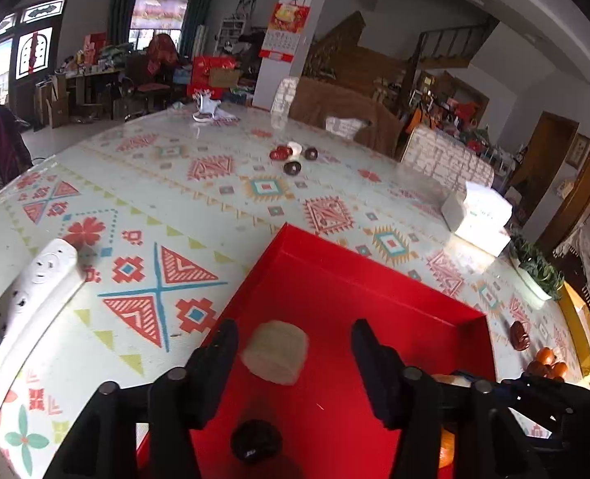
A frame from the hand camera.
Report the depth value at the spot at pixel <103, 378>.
Around 112 millimetres.

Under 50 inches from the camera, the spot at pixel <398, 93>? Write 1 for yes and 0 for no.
0

